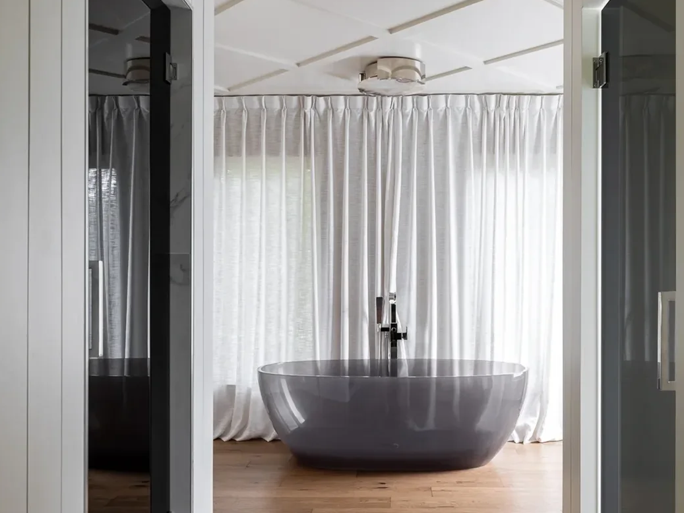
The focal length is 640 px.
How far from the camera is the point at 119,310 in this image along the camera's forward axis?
181 centimetres

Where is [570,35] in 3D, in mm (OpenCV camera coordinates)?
(785, -756, 2177)

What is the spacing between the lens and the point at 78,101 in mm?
1424

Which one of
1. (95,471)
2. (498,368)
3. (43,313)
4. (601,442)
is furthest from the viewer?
(498,368)

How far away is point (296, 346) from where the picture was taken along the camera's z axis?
4.61 meters

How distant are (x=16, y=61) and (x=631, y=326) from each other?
1.59 m

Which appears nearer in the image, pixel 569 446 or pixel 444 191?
pixel 569 446

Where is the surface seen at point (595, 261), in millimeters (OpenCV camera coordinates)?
(814, 16, 2017)

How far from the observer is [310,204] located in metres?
4.67

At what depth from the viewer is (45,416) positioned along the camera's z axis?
127 cm

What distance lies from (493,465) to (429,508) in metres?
0.85

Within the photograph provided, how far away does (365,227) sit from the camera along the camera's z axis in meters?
4.58

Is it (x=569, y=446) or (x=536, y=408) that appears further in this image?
(x=536, y=408)

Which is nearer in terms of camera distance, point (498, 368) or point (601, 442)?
point (601, 442)

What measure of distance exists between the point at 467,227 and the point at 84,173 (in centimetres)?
340

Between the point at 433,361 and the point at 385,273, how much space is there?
702mm

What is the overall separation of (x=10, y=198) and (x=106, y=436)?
2.46 ft

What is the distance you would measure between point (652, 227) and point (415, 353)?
300 cm

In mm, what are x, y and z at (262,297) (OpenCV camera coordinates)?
(-558, 290, 4612)

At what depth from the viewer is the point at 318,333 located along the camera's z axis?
4574 millimetres

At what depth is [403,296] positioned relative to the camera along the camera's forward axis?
4541mm

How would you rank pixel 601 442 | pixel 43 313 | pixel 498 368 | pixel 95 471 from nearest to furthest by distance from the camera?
pixel 43 313, pixel 95 471, pixel 601 442, pixel 498 368

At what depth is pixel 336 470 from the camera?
12.6 feet
